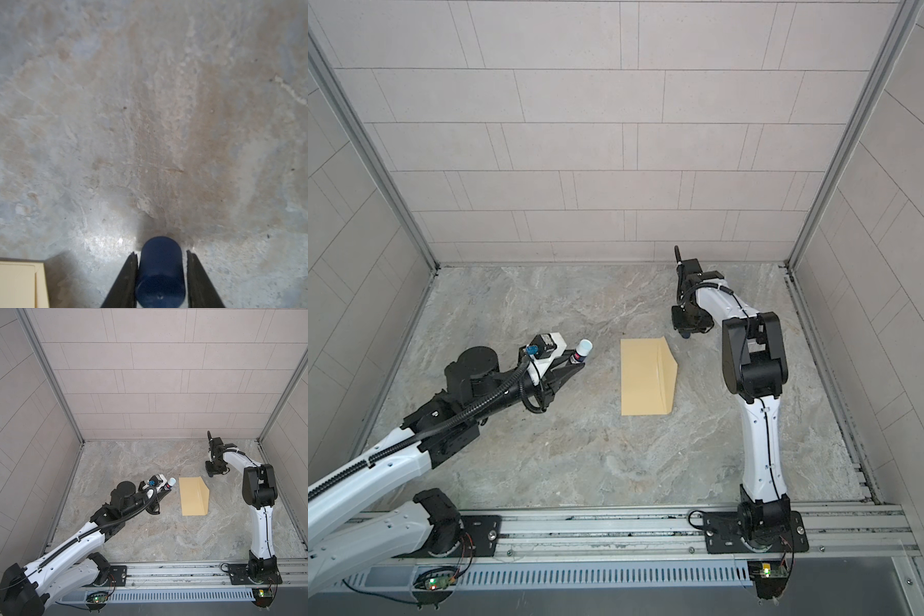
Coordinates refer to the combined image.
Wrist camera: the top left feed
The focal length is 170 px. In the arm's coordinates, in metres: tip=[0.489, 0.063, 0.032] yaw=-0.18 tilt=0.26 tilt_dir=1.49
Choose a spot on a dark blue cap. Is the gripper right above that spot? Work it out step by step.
Dark blue cap: at (161, 266)
Going straight down, the gripper lands at: (160, 265)
Error right in the picture ≈ 0.001 m
Error up in the picture ≈ 0.006 m
Picture right, in the arm's axes = (cos(yaw), sin(yaw)) = (cos(-0.18), sin(-0.18)) = (0.984, -0.179)
Picture up, in the arm's axes = (-sin(yaw), cos(yaw)) = (0.179, 0.984)
Move = error right * picture right + error up * picture up = 0.001 * (0.984, -0.179) + 0.006 * (0.179, 0.984) = (0.002, 0.006) m
New position = tip + move = (0.489, 0.063) + (0.002, 0.006) = (0.491, 0.069) m
Distance to move = sqrt(0.002^2 + 0.006^2) = 0.006 m
Lined up (within 0.02 m)? 0.006 < 0.02, so yes
